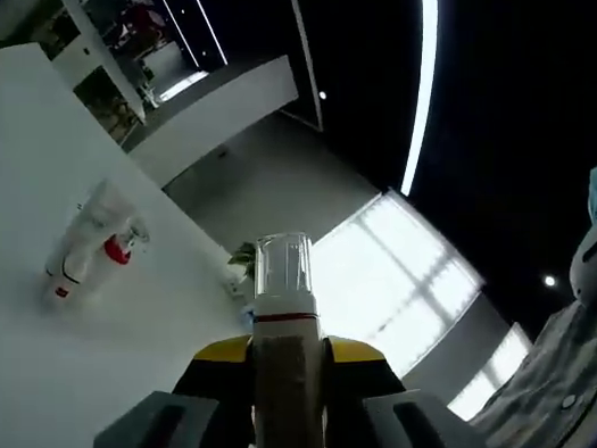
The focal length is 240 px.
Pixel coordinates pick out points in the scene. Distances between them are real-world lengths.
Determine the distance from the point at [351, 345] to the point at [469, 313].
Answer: Looks like 2.75 m.
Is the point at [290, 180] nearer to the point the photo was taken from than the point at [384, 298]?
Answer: No
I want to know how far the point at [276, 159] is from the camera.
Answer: The depth is 3.22 m.
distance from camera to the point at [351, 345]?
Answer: The camera is 0.09 m from the point at [351, 345].
